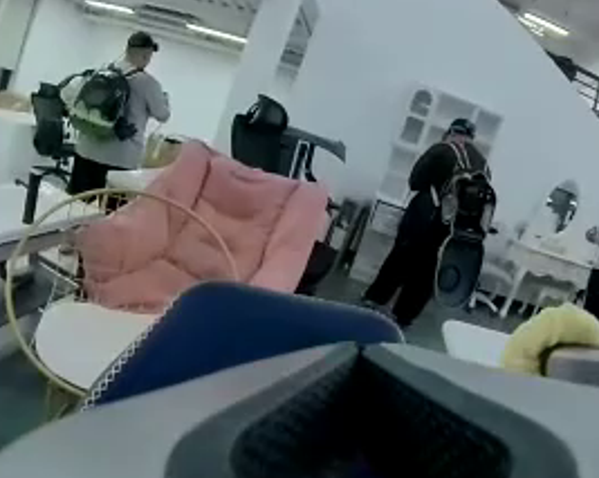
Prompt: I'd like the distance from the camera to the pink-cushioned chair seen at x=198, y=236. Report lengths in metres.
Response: 1.34 m

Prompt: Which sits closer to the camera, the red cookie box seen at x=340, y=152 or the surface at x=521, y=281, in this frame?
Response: I'd need a view that shows the red cookie box, and this one doesn't.

